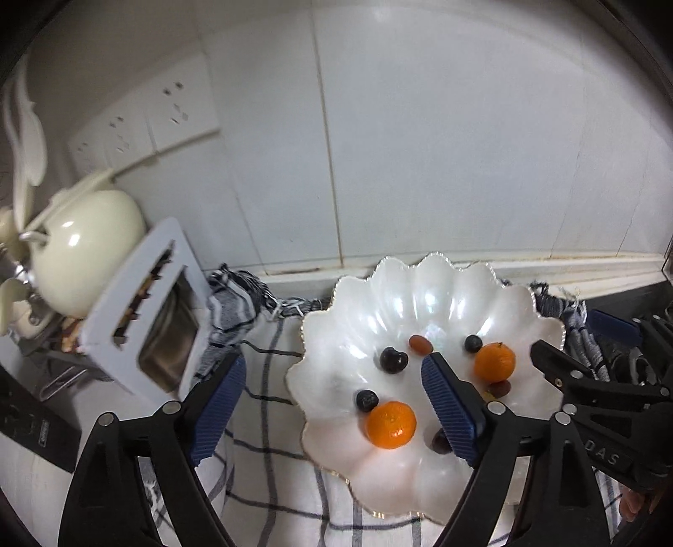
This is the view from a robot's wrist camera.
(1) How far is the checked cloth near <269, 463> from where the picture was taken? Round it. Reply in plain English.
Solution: I'd say 21 cm.
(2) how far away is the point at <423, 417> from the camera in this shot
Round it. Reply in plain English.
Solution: Its depth is about 22 cm.
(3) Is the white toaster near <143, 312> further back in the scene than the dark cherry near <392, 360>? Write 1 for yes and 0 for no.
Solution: 0
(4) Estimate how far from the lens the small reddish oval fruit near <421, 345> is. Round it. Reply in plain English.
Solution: Approximately 27 cm.
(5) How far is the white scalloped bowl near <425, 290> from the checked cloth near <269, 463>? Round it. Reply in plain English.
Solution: Best guess: 26 cm.
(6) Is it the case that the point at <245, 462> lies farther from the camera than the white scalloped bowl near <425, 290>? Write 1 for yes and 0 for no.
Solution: 0
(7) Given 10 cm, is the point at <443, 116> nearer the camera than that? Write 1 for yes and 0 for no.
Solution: 0
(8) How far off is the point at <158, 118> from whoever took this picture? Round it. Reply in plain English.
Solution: It's about 19 cm away.
